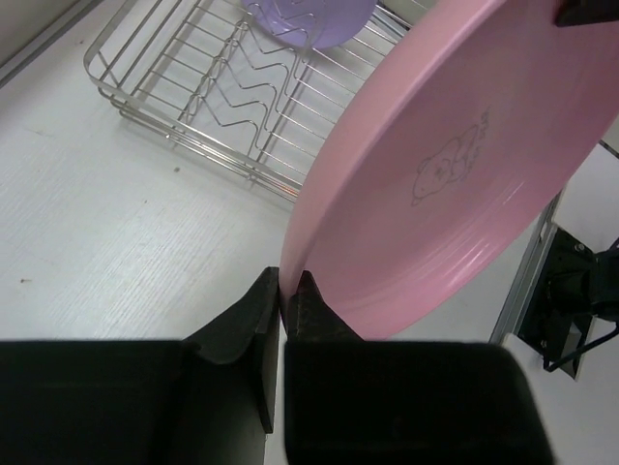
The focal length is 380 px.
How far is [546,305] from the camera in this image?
558 millimetres

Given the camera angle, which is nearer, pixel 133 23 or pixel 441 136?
pixel 441 136

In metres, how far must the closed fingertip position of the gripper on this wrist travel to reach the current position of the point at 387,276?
0.081

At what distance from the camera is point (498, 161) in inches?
7.95

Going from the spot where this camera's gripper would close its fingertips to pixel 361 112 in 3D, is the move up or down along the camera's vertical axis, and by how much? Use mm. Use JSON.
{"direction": "up", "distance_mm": 47}

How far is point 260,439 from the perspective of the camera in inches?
3.29

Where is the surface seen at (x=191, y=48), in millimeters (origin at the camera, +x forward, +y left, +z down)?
(510, 151, -253)

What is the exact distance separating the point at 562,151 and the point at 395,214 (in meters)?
0.112

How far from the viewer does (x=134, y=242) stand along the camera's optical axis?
44.1 cm

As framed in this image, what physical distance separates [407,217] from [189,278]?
33.0cm

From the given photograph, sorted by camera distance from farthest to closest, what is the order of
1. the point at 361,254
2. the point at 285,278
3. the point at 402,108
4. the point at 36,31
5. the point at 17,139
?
1. the point at 36,31
2. the point at 17,139
3. the point at 361,254
4. the point at 285,278
5. the point at 402,108

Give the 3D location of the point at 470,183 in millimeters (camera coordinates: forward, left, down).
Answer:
(198, -88, -28)

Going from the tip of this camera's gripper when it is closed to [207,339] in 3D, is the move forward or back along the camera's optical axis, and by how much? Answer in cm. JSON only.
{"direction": "back", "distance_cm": 6.9}

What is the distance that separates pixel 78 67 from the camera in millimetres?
469

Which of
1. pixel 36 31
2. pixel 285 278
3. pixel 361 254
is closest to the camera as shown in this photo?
pixel 285 278

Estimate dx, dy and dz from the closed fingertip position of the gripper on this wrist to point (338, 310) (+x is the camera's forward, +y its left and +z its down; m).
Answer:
(0.044, -0.024, 0.021)

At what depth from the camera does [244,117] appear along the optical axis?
50.9cm

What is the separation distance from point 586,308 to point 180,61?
2.114 feet

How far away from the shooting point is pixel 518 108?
0.174 m

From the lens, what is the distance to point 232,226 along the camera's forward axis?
47.5 cm

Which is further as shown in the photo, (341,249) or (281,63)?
(281,63)

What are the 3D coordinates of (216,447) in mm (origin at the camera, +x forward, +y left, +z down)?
(58, 13, 32)

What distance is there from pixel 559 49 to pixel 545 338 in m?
0.515

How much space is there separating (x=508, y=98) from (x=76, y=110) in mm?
476

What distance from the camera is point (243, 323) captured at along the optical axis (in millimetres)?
91

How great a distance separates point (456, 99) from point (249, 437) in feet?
0.428

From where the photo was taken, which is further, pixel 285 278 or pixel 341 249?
pixel 341 249
